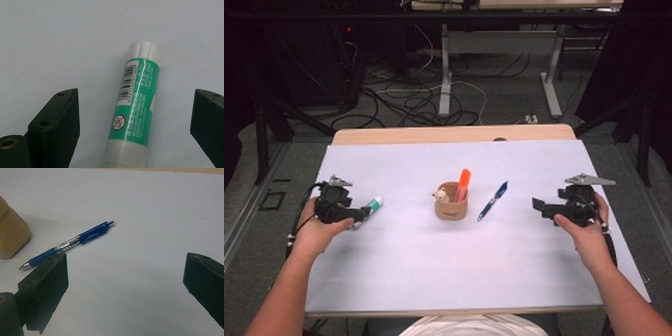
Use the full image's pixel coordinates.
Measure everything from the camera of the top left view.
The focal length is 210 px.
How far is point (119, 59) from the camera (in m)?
0.169
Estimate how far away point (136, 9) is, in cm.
18.7
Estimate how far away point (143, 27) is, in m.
0.180
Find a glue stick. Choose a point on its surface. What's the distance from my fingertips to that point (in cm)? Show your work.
Where the fingertips would meet: at (141, 106), depth ≈ 11.2 cm
Glue stick: at (133, 117), depth ≈ 12.6 cm
Ahead = object depth − fingertip depth = 12.6 − 11.2 = 1.4 cm
Right of the fingertips ≈ -0.3 cm
Down from the fingertips ≈ 0.7 cm
Distance = √(ahead² + right² + down²) = √(1.4² + (-0.3)² + 0.7²) = 1.6 cm
